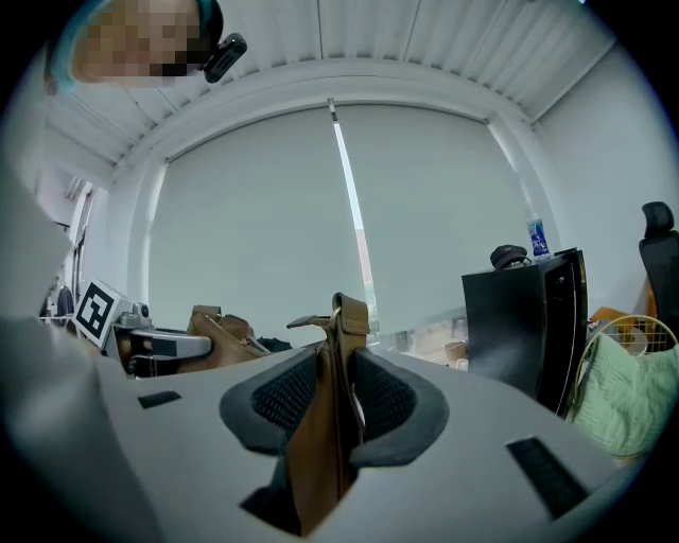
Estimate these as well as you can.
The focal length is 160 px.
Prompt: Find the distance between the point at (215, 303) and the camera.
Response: approximately 852 mm

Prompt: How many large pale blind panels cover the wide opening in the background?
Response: Two panels

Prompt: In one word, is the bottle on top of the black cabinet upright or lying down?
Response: Upright

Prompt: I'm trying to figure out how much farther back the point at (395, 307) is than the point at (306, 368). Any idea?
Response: approximately 741 mm

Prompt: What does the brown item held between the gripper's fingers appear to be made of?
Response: It appears to be made of leather or a leather-like material.

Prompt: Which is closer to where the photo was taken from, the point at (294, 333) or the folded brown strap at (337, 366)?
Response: the folded brown strap at (337, 366)

